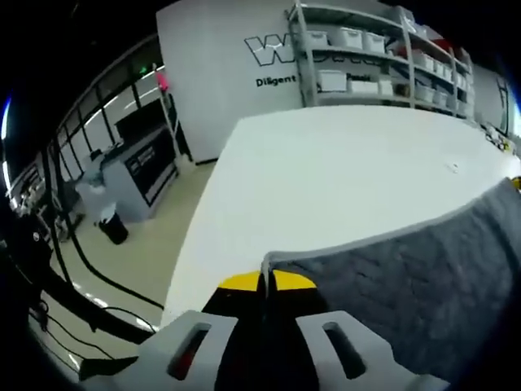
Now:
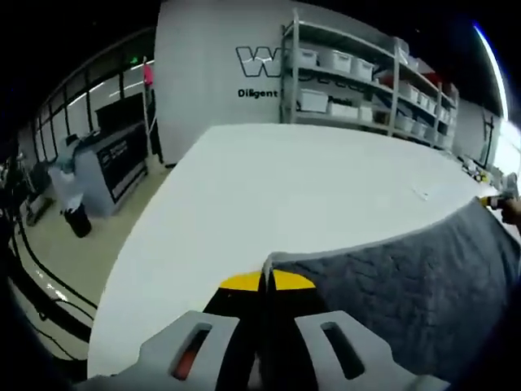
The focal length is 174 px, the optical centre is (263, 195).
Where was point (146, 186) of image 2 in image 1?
[179, 186]
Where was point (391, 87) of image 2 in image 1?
[406, 57]
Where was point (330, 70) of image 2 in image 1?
[342, 48]
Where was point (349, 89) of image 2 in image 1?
[365, 64]
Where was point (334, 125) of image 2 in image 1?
[357, 102]
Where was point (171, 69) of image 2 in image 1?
[184, 71]
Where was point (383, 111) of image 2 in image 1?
[402, 83]
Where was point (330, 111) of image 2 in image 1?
[350, 88]
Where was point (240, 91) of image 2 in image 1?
[258, 81]
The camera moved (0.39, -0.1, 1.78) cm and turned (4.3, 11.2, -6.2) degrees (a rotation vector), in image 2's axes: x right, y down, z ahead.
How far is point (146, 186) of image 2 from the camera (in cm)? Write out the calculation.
Match in image 1: (179, 186)
Lens distortion: too large to triangulate
Depth ≈ 169.3 cm
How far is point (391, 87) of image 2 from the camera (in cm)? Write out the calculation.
Match in image 1: (406, 57)
Lens distortion: too large to triangulate
Depth ≈ 190.3 cm
